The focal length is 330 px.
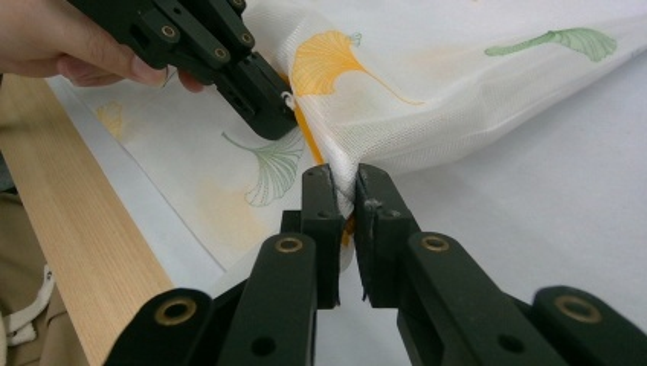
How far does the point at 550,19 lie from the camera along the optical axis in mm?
196

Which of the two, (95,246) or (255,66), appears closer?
(255,66)

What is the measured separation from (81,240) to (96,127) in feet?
0.288

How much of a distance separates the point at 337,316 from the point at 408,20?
19.0cm

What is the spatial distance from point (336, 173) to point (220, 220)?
106mm

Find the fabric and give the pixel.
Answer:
(426, 98)

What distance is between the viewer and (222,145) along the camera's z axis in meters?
0.211

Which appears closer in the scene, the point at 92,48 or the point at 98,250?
the point at 92,48

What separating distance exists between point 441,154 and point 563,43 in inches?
3.52

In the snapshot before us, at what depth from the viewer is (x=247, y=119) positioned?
16.7cm

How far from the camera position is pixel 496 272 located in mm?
147

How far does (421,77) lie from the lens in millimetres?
193

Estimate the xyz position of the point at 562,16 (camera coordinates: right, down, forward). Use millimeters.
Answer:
(141, -99, 194)

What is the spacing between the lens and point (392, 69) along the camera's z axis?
0.203 meters

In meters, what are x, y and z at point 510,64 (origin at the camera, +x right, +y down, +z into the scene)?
(0.089, -0.056, 0.157)

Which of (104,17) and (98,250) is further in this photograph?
(98,250)

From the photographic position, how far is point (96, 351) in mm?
196

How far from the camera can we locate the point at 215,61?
14.0 cm
